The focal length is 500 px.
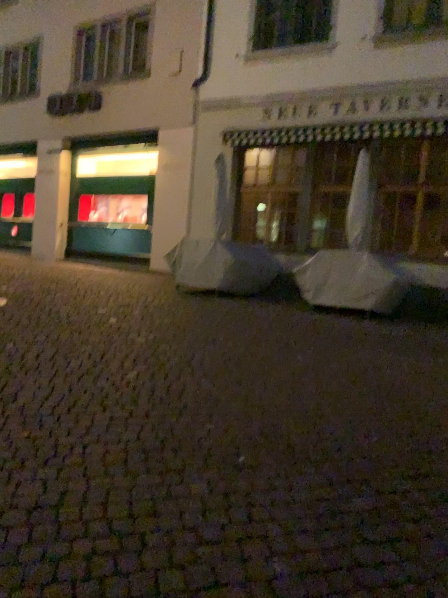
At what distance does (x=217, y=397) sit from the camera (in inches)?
136

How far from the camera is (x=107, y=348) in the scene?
4406mm

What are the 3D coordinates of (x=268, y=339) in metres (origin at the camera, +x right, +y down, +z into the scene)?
(0.42, 0.43, 4.62)

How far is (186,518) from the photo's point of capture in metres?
2.15

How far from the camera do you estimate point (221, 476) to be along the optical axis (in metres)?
2.52

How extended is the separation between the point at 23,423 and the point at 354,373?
249 cm

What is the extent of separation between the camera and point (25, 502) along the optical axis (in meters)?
2.14

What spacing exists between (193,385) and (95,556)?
1.83m

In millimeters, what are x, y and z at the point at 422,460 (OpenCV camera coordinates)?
(1109, 933, 2766)

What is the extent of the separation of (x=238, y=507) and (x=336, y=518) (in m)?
0.44

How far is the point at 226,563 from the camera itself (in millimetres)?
1849

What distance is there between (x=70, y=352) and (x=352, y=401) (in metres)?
2.38

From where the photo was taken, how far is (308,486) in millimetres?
2488

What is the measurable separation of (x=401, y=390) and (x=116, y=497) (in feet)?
7.95

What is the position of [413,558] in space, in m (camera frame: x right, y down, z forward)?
(0.73, 1.03, 1.92)

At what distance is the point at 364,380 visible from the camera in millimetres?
3912

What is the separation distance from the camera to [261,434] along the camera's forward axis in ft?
9.92
